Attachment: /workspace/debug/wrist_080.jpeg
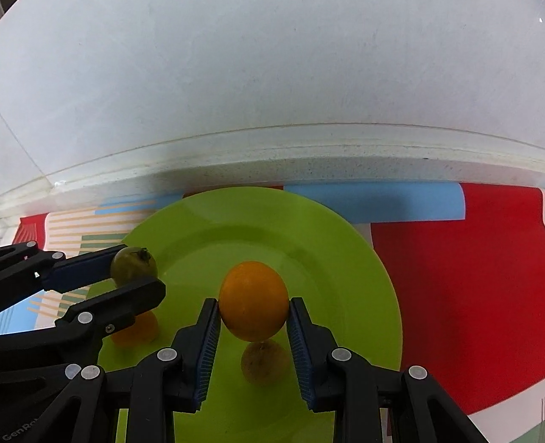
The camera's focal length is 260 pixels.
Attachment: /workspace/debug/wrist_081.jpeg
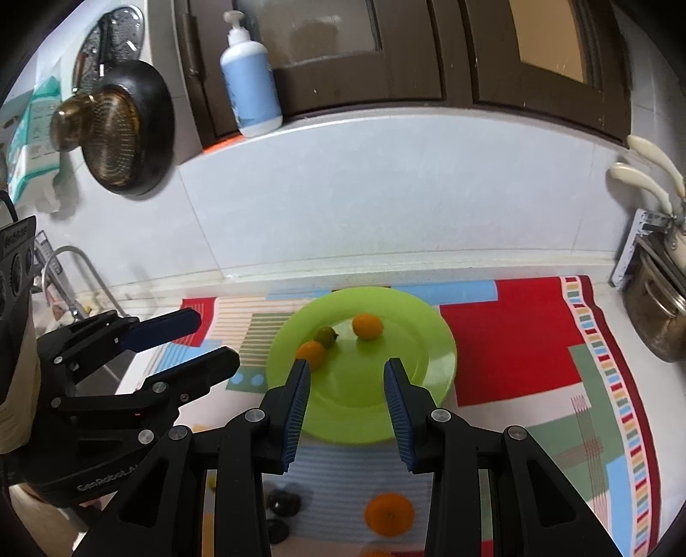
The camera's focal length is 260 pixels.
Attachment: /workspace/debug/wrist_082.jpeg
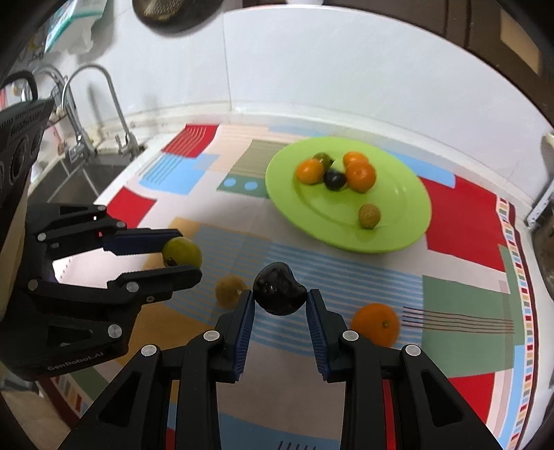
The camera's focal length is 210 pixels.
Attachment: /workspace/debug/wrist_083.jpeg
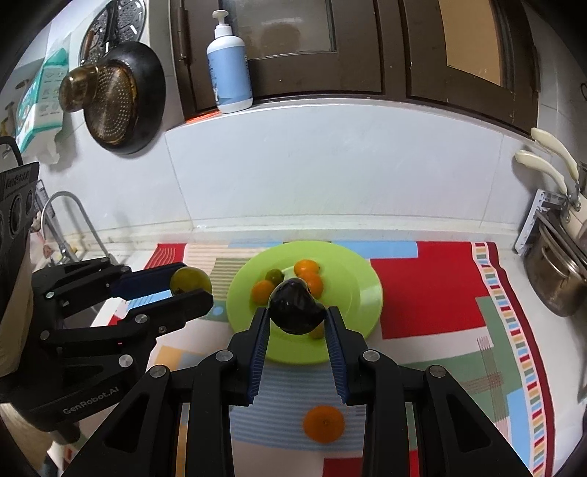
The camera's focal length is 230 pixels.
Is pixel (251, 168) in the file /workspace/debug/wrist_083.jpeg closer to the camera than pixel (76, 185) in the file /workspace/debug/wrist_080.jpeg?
no
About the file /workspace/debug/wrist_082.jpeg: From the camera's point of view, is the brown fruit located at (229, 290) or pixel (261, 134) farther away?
pixel (261, 134)
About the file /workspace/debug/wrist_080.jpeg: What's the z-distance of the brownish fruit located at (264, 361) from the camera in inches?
approximately 4.9 inches
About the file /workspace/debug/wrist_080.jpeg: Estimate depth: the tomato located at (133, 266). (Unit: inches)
approximately 4.8 inches
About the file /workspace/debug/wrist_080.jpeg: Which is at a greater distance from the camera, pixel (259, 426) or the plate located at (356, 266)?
the plate located at (356, 266)
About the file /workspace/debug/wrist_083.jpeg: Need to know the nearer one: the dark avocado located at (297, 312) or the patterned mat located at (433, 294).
the dark avocado
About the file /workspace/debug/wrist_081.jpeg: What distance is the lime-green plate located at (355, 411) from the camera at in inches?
approximately 9.9 inches
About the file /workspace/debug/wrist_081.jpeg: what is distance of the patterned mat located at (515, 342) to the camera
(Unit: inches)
approximately 11.0 inches
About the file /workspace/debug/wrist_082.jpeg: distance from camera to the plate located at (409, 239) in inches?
approximately 7.7 inches
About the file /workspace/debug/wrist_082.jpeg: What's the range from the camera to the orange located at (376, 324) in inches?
approximately 5.3 inches
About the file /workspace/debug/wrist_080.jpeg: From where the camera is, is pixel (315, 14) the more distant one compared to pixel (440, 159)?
no
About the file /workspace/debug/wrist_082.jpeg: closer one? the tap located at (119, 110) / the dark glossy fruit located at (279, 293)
the dark glossy fruit
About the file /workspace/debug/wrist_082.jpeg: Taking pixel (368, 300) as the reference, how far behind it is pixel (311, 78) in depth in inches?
approximately 3.4 inches
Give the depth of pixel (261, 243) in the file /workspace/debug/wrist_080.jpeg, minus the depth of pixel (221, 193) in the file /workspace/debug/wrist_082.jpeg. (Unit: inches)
-3.1 inches
